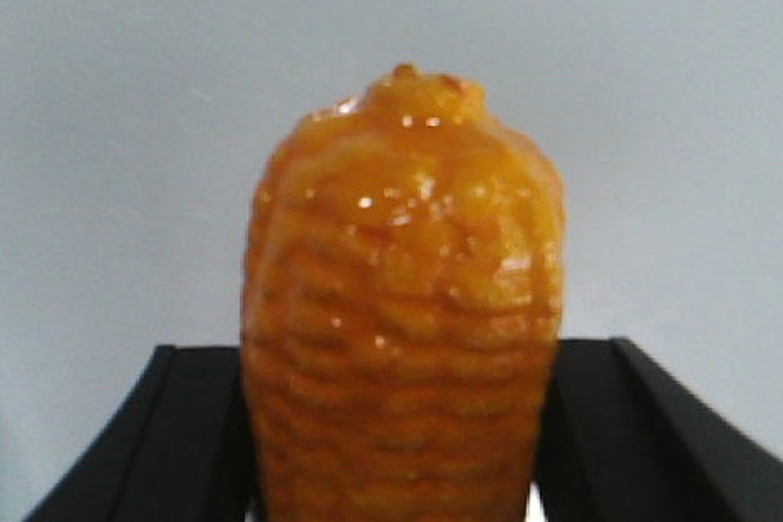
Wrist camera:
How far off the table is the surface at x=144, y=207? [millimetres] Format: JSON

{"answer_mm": 0}

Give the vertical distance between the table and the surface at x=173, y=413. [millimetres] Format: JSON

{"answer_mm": 102}

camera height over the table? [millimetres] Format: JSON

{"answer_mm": 195}

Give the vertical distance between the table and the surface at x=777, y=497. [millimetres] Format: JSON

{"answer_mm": 119}

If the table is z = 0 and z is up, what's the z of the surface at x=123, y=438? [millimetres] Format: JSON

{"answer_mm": 107}

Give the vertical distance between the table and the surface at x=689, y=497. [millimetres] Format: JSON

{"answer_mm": 113}

